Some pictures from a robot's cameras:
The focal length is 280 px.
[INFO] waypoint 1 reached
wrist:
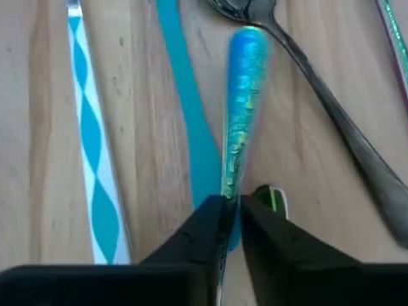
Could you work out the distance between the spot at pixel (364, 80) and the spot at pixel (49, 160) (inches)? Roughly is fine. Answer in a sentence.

The straight-line distance between the spot at pixel (364, 80) and the spot at pixel (49, 160) is 6 in.

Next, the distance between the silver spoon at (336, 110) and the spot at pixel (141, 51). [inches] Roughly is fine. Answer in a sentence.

Measured point to point, the silver spoon at (336, 110) and the spot at pixel (141, 51) are 3 in apart.

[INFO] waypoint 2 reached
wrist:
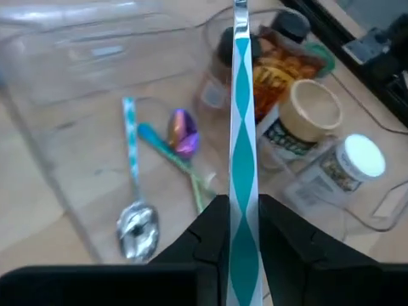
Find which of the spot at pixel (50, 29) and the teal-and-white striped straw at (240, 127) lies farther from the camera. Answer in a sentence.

Of the pair the spot at pixel (50, 29) and the teal-and-white striped straw at (240, 127), the one farther out is the spot at pixel (50, 29).

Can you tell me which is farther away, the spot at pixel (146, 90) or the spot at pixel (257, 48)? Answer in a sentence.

Of the pair the spot at pixel (146, 90) and the spot at pixel (257, 48), the one farther out is the spot at pixel (146, 90).

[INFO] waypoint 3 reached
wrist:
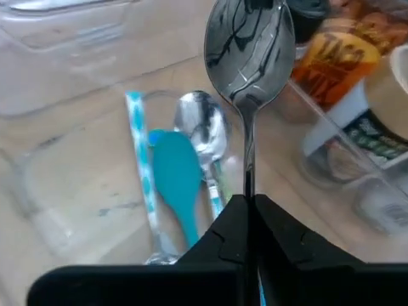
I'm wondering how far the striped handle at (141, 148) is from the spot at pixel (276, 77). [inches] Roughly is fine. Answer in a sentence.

The estimated distance from the striped handle at (141, 148) to the spot at pixel (276, 77) is 5 in.

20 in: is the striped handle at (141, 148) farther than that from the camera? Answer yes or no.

No.

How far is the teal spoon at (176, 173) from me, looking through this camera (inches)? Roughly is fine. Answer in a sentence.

In camera coordinates, the teal spoon at (176, 173) has a depth of 8 in.

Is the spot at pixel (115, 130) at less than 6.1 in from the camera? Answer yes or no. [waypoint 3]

No.

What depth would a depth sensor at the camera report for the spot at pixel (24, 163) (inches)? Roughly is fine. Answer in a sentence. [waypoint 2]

The scene depth at the spot at pixel (24, 163) is 10 in.

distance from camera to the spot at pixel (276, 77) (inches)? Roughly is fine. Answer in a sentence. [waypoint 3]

The range from the camera to the spot at pixel (276, 77) is 4 in.

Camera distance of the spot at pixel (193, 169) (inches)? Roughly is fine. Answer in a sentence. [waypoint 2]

The spot at pixel (193, 169) appears at a camera distance of 12 in.

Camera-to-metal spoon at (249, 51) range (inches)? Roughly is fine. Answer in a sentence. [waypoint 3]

The distance from the camera to the metal spoon at (249, 51) is 4 in.

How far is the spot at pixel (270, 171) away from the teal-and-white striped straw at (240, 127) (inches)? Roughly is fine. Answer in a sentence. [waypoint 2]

A straight line from the spot at pixel (270, 171) to the teal-and-white striped straw at (240, 127) would be 9 in long.

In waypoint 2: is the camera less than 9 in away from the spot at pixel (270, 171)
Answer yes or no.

No.

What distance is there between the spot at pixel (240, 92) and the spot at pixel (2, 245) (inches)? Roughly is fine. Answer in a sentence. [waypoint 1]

The segment joining the spot at pixel (240, 92) and the spot at pixel (2, 245) has a length of 5 in.

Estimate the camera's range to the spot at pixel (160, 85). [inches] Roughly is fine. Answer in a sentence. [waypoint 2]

The spot at pixel (160, 85) is at a depth of 14 in.

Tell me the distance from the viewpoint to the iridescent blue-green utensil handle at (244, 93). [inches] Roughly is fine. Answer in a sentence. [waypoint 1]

Measured from the camera, the iridescent blue-green utensil handle at (244, 93) is 5 in away.

